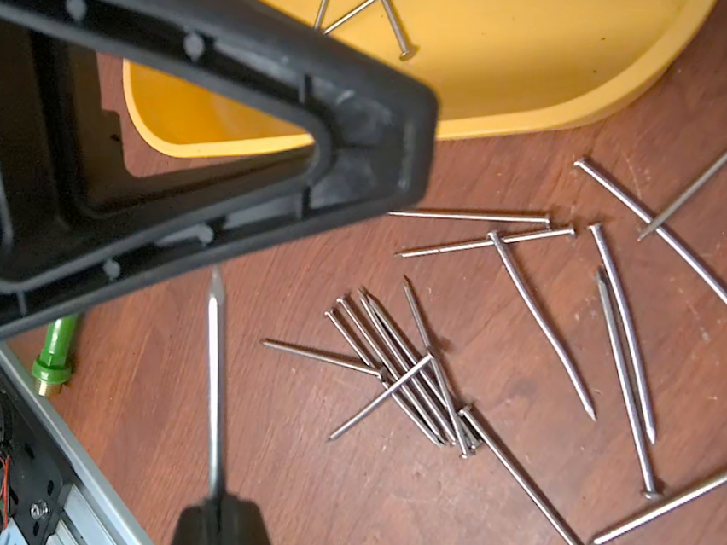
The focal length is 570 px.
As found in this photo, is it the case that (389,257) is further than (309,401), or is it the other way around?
(309,401)

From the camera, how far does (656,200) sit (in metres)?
0.235

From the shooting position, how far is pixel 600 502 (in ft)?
0.808

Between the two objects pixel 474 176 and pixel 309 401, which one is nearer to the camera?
pixel 474 176

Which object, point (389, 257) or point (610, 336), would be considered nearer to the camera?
point (610, 336)

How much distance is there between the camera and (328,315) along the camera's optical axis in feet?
0.953

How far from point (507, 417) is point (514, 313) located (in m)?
0.039

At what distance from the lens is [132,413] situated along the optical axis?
359 mm

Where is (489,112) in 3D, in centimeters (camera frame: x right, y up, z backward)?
(4.9, 6.3, -25.3)

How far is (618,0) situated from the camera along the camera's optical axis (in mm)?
236

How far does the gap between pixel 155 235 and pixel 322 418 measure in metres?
0.222

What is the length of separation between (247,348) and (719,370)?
19.9 centimetres

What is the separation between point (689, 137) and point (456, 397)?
12.5 cm

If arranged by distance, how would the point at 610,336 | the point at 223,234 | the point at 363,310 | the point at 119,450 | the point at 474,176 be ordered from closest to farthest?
1. the point at 223,234
2. the point at 610,336
3. the point at 474,176
4. the point at 363,310
5. the point at 119,450

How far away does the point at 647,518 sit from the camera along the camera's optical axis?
0.240 metres

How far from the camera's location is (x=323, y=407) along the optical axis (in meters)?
0.297

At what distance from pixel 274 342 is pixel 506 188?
135 millimetres

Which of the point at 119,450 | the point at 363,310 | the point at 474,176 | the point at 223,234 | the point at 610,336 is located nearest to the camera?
the point at 223,234

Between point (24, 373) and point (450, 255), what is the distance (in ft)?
1.130

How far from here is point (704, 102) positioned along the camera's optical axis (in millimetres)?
228

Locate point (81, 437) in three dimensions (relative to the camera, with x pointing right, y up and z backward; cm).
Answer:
(-19.9, -11.0, -38.3)

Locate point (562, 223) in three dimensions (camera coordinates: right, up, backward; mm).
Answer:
(73, 19, -248)

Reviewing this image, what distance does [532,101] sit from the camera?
24.7cm
